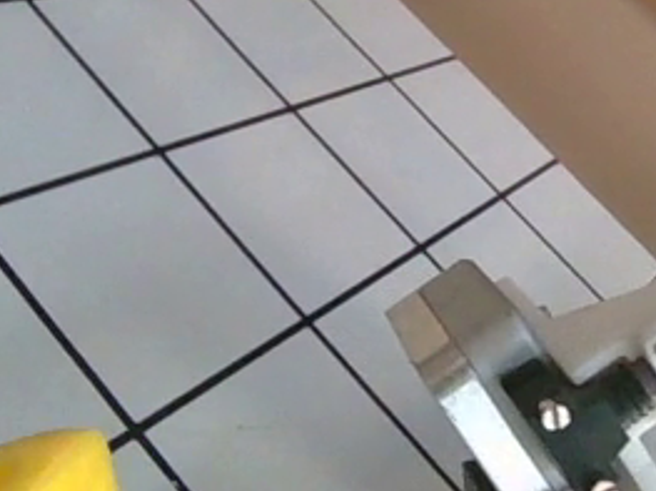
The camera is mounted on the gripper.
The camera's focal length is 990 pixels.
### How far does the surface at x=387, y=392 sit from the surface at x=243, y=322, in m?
The surface at x=243, y=322 and the surface at x=387, y=392 are 0.068 m apart.

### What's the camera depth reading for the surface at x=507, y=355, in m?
Judging by eye, the surface at x=507, y=355 is 0.188 m from the camera.

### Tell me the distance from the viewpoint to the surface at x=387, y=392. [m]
Looking through the camera, the surface at x=387, y=392 is about 0.421 m away.

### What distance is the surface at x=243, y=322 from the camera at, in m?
The surface at x=243, y=322 is at a depth of 0.403 m.

